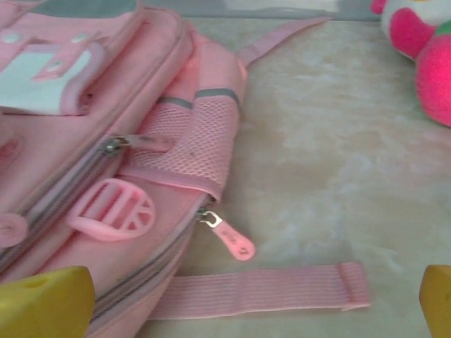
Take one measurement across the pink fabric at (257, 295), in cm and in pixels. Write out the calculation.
Real size: about 2.3 cm
Endpoints: (256, 270), (259, 311)
Size in the image = sqrt((259 - 256)^2 + (311 - 270)^2) = 41 px
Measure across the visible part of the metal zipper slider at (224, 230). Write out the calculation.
Real size: about 4.0 cm
Endpoints: (204, 211), (251, 257)
Size in the image = sqrt((251 - 204)^2 + (257 - 211)^2) = 66 px
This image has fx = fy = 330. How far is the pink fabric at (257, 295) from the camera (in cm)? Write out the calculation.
Depth = focal length * real size / size in the image = 330 * 2.3 / 41 = 18.5 cm
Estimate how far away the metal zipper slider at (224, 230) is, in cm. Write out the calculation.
Depth = focal length * real size / size in the image = 330 * 4.0 / 66 = 20.0 cm
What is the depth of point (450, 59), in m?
0.23
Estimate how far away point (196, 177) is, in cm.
20.6
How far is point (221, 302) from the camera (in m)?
0.18
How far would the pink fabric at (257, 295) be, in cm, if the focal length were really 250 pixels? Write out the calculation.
Depth = focal length * real size / size in the image = 250 * 2.3 / 41 = 14.0 cm
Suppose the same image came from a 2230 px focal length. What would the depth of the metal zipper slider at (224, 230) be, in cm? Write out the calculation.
Depth = focal length * real size / size in the image = 2230 * 4.0 / 66 = 135.2 cm
